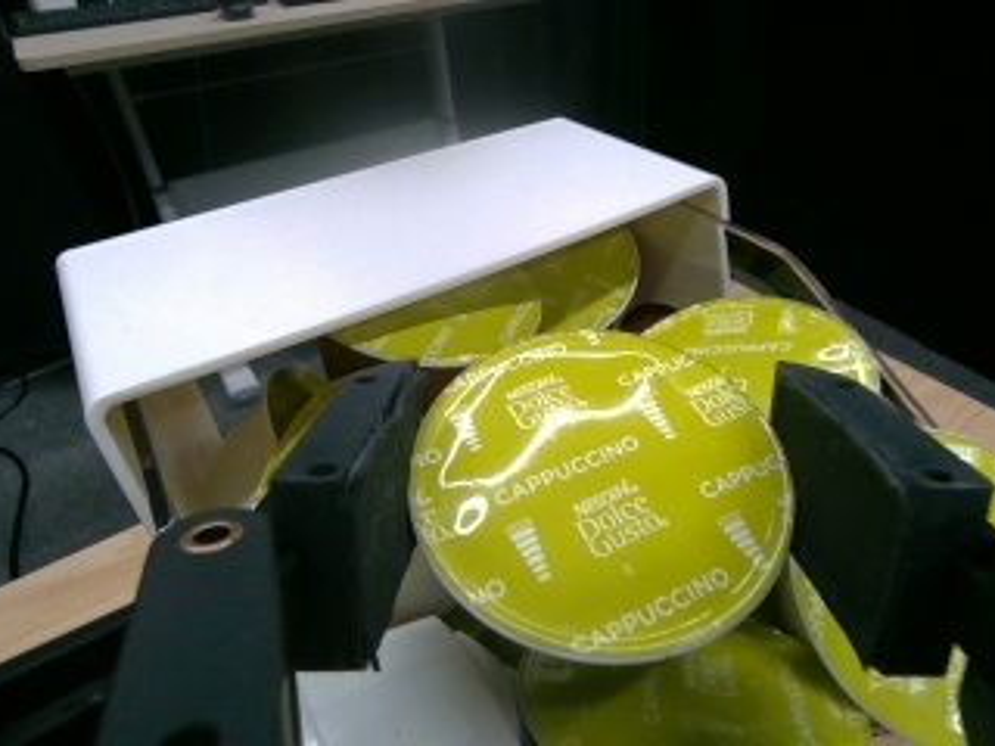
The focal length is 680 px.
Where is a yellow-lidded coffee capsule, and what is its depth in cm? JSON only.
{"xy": [604, 498], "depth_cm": 8.5}
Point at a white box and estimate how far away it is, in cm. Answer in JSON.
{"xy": [197, 293], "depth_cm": 12.7}
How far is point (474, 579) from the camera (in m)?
0.081
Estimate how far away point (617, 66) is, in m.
2.221
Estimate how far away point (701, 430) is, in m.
0.091
